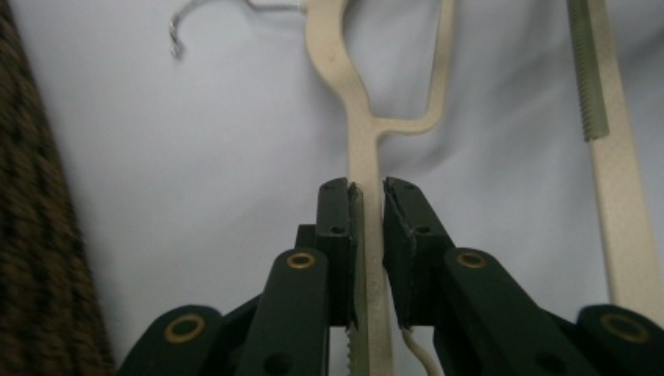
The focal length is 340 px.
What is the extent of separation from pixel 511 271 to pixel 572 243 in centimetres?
2.5

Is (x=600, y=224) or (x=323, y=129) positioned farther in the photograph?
(x=323, y=129)

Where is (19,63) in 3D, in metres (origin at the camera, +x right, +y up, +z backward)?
(-0.160, 0.064, -0.173)

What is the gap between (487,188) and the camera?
0.135 meters

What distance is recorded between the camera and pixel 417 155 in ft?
0.472

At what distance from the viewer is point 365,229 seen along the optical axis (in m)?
0.096

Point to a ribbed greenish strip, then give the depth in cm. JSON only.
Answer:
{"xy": [586, 71], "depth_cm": 10.5}

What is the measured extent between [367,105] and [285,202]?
0.052 metres

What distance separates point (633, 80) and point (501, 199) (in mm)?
83

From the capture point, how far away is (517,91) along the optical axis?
0.151 meters

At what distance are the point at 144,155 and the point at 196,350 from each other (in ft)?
0.437

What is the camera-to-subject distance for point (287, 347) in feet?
0.162

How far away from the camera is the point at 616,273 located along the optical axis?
83 millimetres

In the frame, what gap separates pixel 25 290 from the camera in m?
0.101

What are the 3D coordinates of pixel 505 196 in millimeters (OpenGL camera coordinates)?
(68, -3, -133)

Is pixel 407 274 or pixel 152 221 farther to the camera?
pixel 152 221

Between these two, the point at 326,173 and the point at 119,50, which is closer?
the point at 326,173

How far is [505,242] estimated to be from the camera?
0.415 feet
